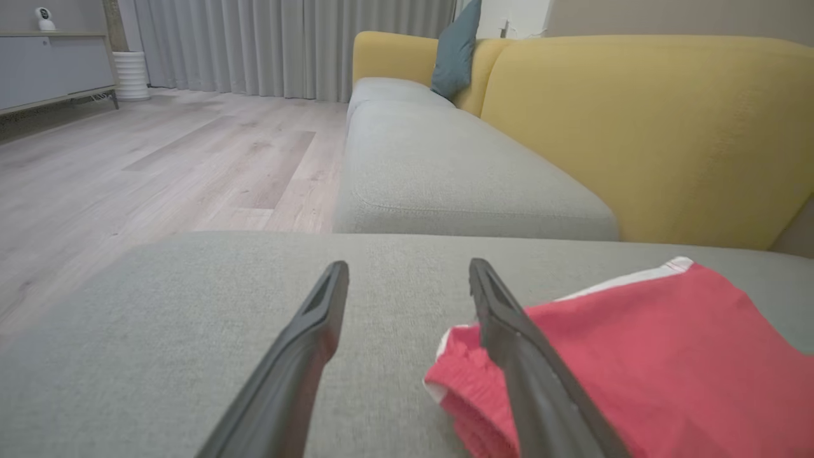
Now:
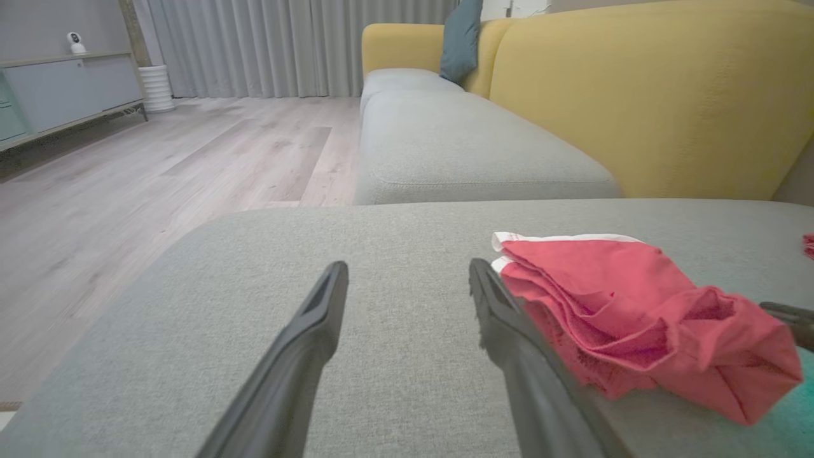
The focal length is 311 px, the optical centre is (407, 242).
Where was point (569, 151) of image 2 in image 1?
[567, 182]
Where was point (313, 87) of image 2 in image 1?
[299, 88]
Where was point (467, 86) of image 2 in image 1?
[458, 103]
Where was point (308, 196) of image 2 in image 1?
[283, 204]
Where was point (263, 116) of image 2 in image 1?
[244, 113]
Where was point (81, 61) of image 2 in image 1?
[48, 39]
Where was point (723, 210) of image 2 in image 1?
[741, 266]
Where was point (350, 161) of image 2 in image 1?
[332, 169]
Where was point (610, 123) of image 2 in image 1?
[610, 156]
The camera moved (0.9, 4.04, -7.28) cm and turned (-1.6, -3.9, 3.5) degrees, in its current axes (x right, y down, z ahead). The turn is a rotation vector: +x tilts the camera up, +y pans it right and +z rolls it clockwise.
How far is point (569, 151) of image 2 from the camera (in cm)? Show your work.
In image 1: (567, 182)
Lens distortion: small
With the camera's turn undone = (567, 182) rotated by (1.6, 3.9, -3.5) degrees = (591, 160)
Parallax in x = 591 - 569 = 22 px
Pixels from centre = 591 - 407 = 184 px
Depth = (focal length * move right - pixels from centre * move ahead) / parallax = (311 * 0.9 - 184 * (-7.28)) / 22 = (279.9 - (-1339.52)) / 22 = 1619.42 / 22 = 73.6 cm
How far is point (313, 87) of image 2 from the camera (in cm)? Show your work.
In image 1: (299, 88)
Lens distortion: small
With the camera's turn undone = (299, 88) rotated by (1.6, 3.9, -3.5) degrees = (312, 87)
Parallax in x = 312 - 313 = -1 px, too small to triangulate
Depth: about 337.8 cm
